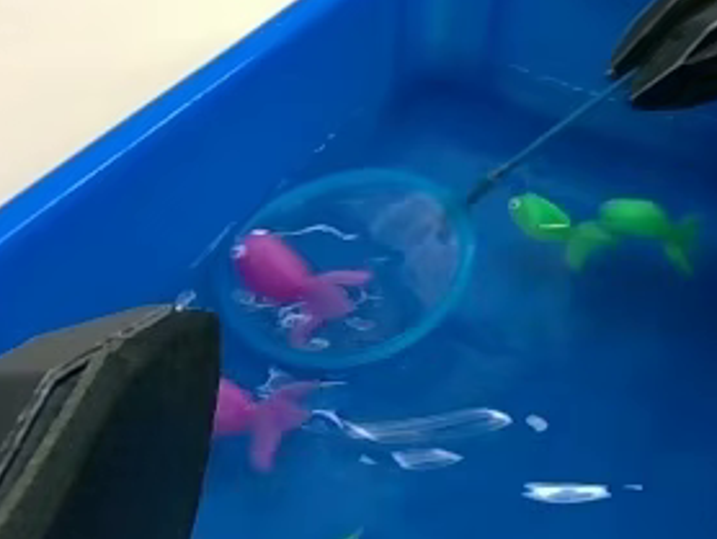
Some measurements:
In this image, the depth of the spot at 130,287 is roughly 273 mm.
In camera coordinates, the spot at 517,323 has a depth of 308 mm.
As for the spot at 509,346 and the spot at 664,210, the farther away is the spot at 664,210.
From the look of it, the spot at 277,94 is 309 mm from the camera.
